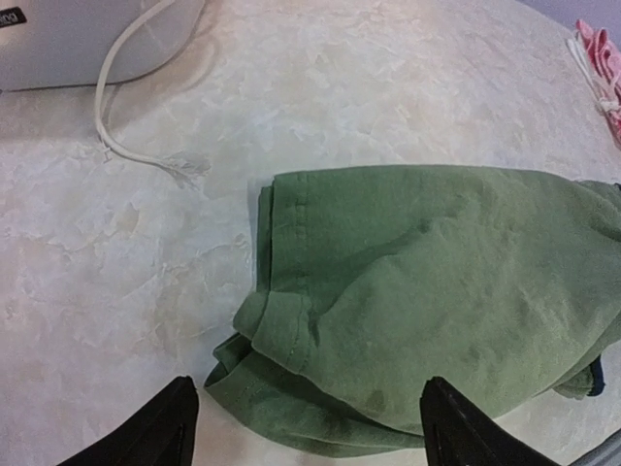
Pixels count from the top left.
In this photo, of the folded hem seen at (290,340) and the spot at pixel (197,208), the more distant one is the spot at pixel (197,208).
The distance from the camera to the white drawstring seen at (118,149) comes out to 206 millimetres.
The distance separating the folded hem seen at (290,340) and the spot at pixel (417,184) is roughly 148 millimetres.
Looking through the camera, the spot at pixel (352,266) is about 201 millimetres away.
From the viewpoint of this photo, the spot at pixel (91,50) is 177 millimetres away.
